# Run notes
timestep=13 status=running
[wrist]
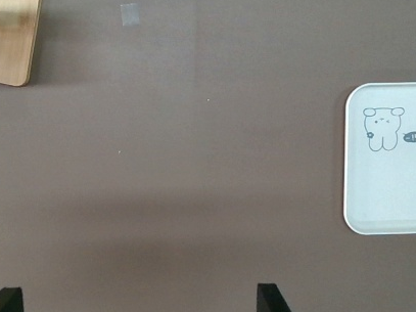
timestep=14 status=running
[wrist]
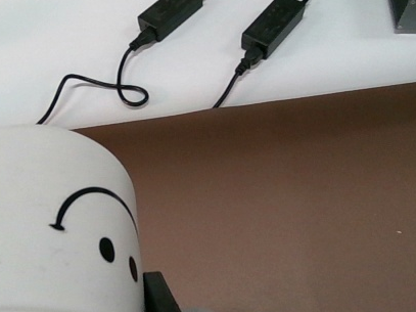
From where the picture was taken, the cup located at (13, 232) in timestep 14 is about 11.1 centimetres away.
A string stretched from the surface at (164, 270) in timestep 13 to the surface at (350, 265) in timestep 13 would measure 27.6 centimetres.
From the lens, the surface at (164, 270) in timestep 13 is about 59.0 centimetres away.
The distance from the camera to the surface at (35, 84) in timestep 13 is 53.7 centimetres.
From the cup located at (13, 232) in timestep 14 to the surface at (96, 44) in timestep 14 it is 54.9 centimetres.
